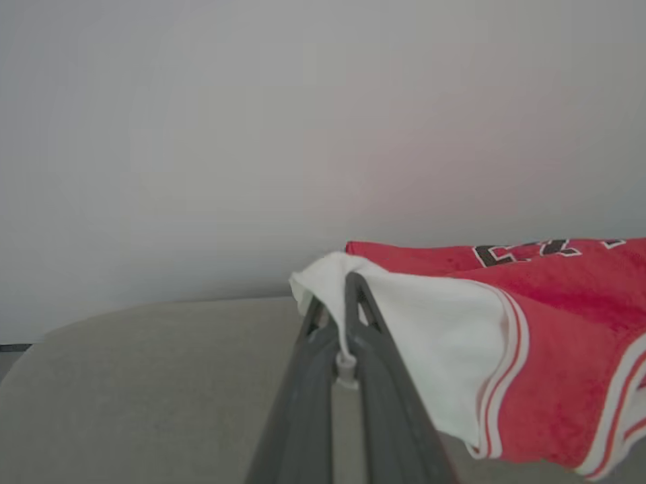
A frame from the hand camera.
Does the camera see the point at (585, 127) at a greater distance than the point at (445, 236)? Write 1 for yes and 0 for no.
0
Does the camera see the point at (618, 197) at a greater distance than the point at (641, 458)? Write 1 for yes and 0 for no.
1
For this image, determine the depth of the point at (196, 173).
34.6 cm.
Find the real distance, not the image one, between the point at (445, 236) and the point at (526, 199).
10.7 cm.
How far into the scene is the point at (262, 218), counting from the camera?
39.4 cm.
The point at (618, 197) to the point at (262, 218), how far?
44.9 cm.
